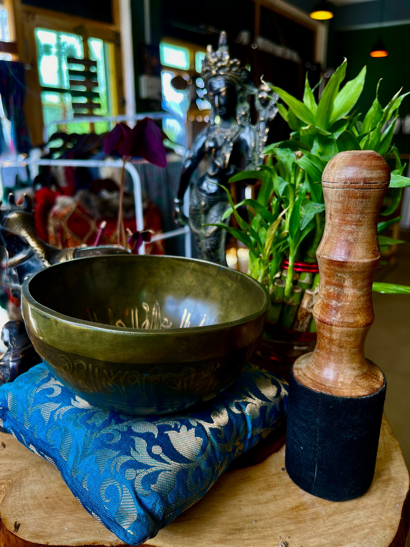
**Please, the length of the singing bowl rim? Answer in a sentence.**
I'd guess 0.145 m.

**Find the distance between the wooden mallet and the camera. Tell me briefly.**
0.355 m from the camera.

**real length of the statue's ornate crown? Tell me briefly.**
Maybe 0.058 m.

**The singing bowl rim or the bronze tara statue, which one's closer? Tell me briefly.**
Closer: the singing bowl rim

